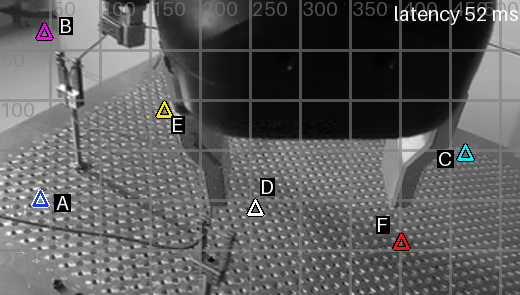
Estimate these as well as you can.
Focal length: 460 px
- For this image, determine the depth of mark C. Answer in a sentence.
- The range from the camera to mark C is 82.2 cm.
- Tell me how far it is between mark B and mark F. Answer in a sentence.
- Mark B and mark F sit about 223.8 cm from each other.
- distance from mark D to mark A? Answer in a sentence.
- Going straight from mark D to mark A covers 27.3 cm.
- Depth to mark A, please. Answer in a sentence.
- The camera sees mark A at a depth of 58.5 cm.
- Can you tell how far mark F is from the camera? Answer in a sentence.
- The depth of mark F is 62.1 cm.
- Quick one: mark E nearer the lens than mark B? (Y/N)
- Y
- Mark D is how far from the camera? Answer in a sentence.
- In camera coordinates, mark D has a depth of 63.1 cm.
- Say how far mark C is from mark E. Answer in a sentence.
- Between mark C and mark E, the distance is 54.1 cm.
